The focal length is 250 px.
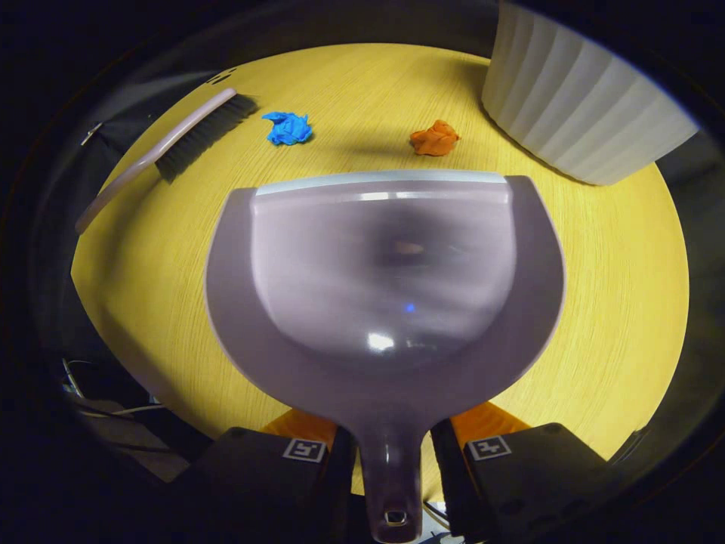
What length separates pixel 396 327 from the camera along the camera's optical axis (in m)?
0.138

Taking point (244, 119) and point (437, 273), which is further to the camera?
point (244, 119)

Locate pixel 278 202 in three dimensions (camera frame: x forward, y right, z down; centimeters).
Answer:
(15.9, -6.1, -5.6)

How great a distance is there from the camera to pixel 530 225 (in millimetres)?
127

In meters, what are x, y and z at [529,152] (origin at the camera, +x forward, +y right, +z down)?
(0.156, 0.147, -0.128)

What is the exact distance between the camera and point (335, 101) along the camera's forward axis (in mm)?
193

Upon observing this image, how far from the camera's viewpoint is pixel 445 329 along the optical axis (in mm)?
134

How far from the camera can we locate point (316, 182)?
155mm

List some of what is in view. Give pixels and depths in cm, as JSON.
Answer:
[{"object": "dustpan", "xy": [389, 303], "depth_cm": 14.2}]

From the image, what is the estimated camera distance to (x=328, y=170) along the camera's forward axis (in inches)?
6.69

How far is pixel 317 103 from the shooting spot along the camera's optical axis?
19.5cm

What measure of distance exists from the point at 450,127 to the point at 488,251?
4.54 inches

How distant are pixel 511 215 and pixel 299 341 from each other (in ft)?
0.561

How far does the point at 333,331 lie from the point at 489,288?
0.102 metres

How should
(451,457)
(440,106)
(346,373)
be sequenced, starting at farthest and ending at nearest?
(440,106) > (346,373) > (451,457)

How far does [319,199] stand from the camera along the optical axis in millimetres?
156

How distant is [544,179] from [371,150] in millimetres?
150

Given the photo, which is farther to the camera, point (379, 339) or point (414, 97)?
point (414, 97)
